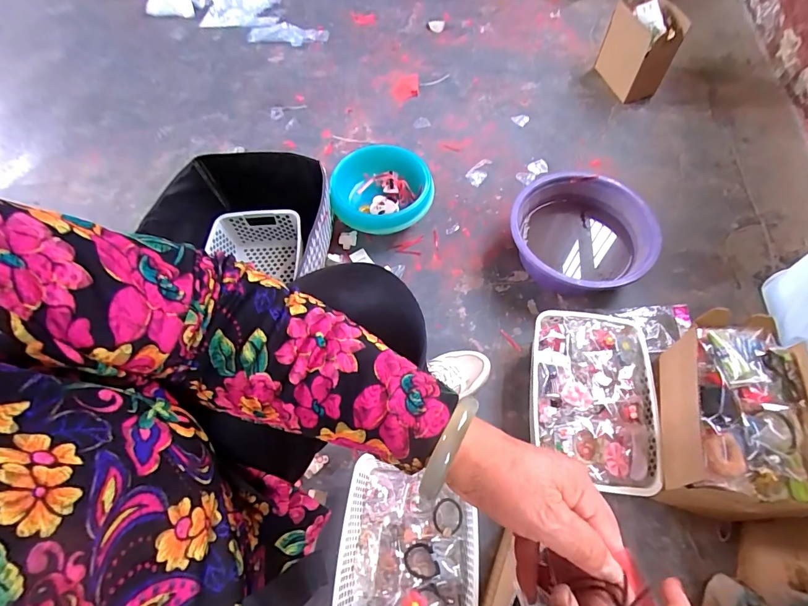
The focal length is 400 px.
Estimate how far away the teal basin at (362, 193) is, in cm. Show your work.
Edges: (329, 189), (435, 189)
Physical size ≈ 24.8 cm
Size in the image = 435 - 329 = 106 px
Depth = focal length × physical size / size in the image = 400 × 24.8 / 106 = 93.6 cm
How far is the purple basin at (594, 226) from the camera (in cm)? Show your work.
Edges: (510, 230), (661, 230)
Physical size ≈ 32.3 cm
Size in the image = 661 - 510 = 151 px
Depth = focal length × physical size / size in the image = 400 × 32.3 / 151 = 85.6 cm
